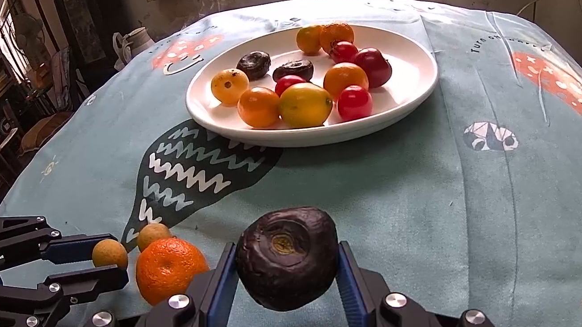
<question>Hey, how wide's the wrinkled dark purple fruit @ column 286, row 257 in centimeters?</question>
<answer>Roughly 4.2 centimeters.</answer>
